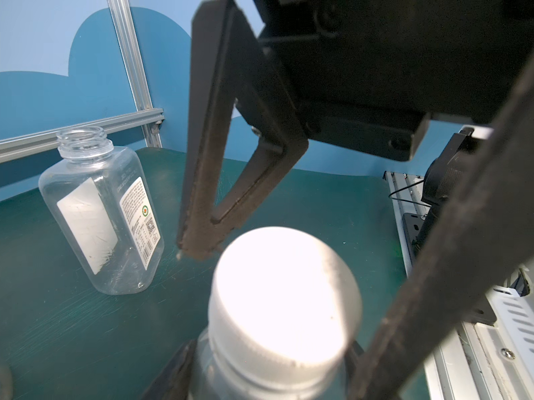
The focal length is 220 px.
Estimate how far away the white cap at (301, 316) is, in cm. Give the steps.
Physical size ~ 4.1 cm
Edge pixels: (212, 282), (354, 336)
Size in the image = sqrt((354 - 212)**2 + (336 - 282)**2) = 152 px
Distance from the camera = focal length * physical size / size in the image = 220 * 4.1 / 152 = 5.9 cm
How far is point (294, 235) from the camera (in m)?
0.08
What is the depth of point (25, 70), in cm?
42.3
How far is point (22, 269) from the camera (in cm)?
27.3
